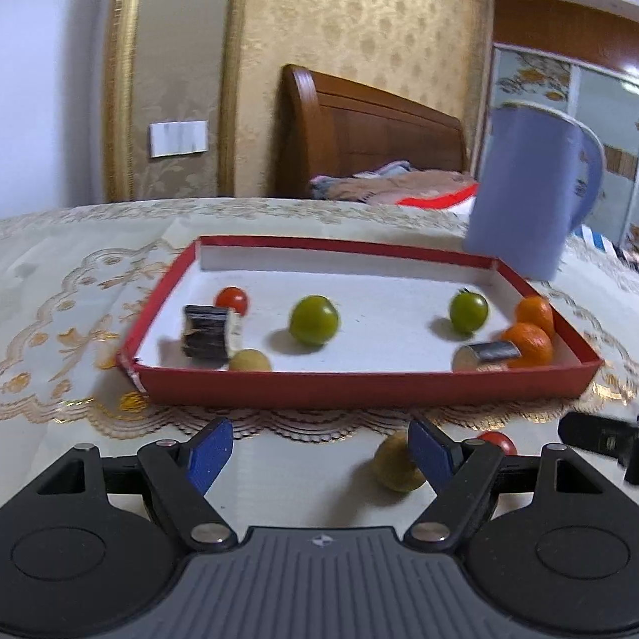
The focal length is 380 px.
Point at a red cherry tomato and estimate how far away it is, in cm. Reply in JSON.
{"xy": [231, 296], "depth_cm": 26.6}
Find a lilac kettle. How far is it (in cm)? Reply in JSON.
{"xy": [526, 211], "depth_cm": 40.7}
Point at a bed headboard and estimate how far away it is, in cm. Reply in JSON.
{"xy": [340, 127], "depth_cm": 124.6}
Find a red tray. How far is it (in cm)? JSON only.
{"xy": [390, 355], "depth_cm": 26.1}
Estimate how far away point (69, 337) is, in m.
0.242
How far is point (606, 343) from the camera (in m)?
0.312
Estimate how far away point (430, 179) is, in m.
1.517
